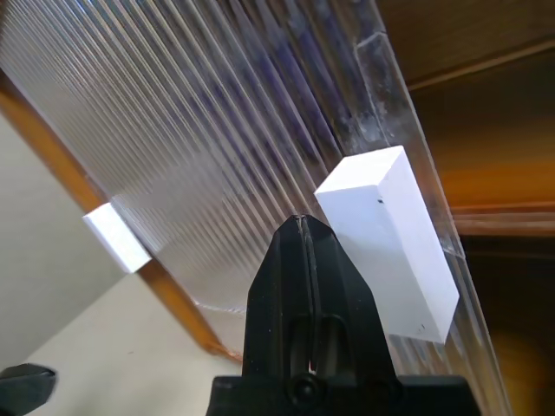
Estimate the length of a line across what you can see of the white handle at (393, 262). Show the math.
Real size ≈ 6.1 cm
Opposite edges: (353, 156), (423, 339)
Size in the image = √((423 − 353)² + (339 − 156)²) = 196 px
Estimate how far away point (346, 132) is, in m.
0.104
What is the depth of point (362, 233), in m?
0.092
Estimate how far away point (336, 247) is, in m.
0.086
